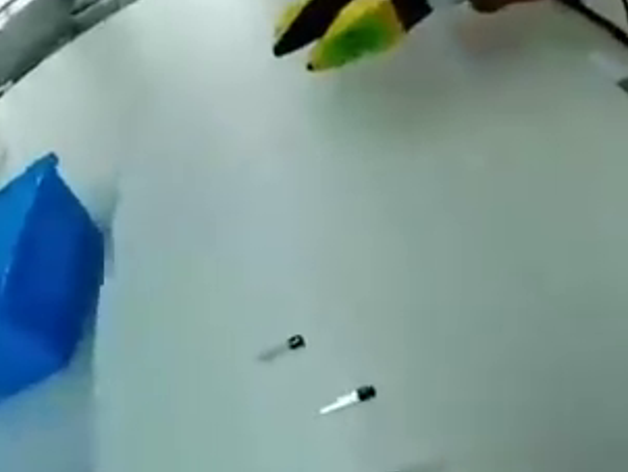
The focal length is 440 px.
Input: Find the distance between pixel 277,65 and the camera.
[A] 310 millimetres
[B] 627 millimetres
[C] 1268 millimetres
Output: A
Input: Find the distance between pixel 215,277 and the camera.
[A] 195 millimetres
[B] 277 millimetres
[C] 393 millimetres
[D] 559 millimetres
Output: A
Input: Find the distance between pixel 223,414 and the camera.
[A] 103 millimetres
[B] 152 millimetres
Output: B
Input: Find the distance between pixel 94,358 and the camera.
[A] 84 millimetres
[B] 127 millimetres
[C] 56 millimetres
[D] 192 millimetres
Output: D
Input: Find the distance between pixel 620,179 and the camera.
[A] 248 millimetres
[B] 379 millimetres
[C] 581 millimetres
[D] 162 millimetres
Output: D
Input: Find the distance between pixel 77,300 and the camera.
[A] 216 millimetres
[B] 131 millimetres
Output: A
